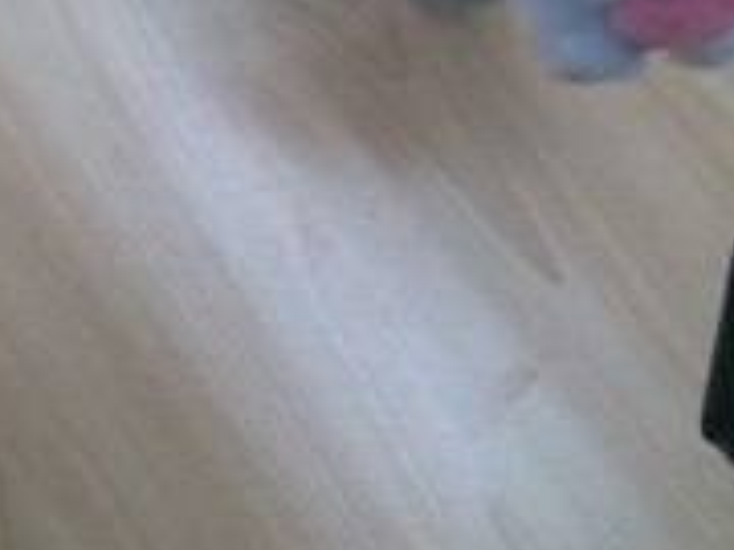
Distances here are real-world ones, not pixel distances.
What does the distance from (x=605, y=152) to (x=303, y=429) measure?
0.393ft

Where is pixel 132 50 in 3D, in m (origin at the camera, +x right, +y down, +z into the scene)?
(-0.063, -0.061, 0.231)

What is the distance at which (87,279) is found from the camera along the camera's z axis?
0.223 meters

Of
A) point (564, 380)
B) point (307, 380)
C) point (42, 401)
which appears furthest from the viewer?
point (564, 380)

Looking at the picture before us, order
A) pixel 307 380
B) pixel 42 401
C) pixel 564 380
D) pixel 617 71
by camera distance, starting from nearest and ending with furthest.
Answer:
pixel 617 71 < pixel 42 401 < pixel 307 380 < pixel 564 380

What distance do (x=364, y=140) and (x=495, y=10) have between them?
0.187 feet

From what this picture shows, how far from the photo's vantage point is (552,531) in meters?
0.257

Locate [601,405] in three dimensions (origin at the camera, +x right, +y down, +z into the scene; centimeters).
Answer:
(6.4, 3.6, 26.4)

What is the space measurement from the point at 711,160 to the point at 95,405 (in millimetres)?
193

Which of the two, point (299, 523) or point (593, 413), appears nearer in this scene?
point (299, 523)

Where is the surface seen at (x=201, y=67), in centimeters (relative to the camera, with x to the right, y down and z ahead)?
(-4.5, -5.7, 23.6)

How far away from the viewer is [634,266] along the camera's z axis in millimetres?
270

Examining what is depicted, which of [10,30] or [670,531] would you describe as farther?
[670,531]

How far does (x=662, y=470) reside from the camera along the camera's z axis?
268 mm

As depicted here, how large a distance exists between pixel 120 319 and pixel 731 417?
0.164 metres

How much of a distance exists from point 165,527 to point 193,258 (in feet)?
0.228

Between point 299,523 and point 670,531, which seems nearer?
point 299,523

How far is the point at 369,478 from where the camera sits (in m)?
0.242

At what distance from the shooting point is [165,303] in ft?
0.752

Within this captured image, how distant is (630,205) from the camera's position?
272 millimetres

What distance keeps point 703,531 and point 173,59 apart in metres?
0.198

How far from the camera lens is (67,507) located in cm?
21.8

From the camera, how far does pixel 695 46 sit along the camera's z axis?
0.598ft
